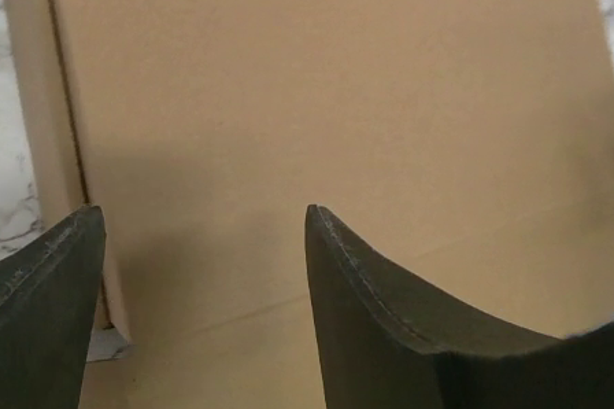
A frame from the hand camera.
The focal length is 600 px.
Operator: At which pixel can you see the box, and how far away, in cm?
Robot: (303, 40), 20.2 cm
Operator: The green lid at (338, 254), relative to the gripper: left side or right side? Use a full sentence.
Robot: I can't answer that: there isn't a green lid in the photo.
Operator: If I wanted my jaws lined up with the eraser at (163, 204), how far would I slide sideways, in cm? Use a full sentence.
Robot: I don't see any eraser in this image.
